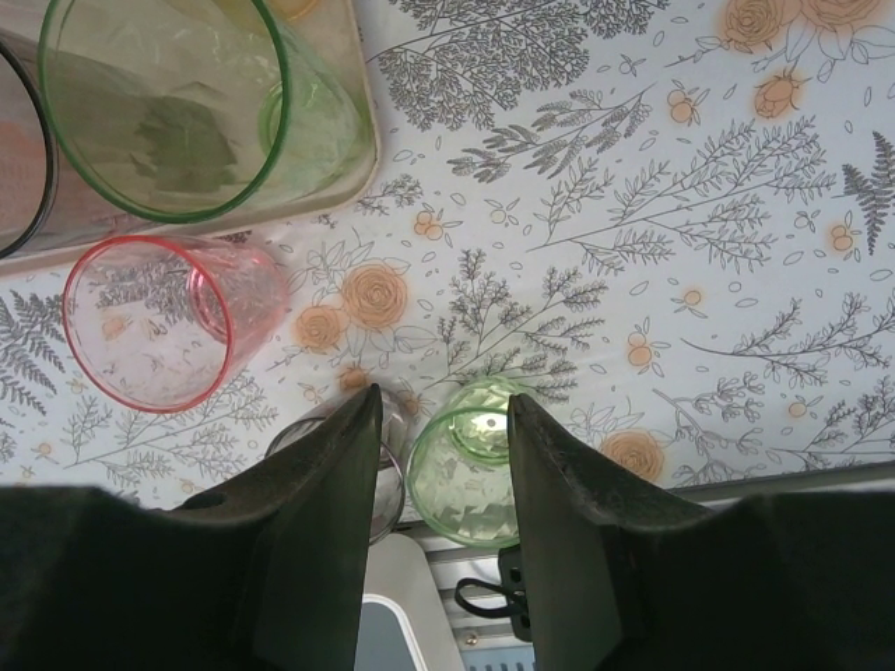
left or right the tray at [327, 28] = left
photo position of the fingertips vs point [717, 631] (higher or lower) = higher
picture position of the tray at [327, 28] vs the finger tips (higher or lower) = higher
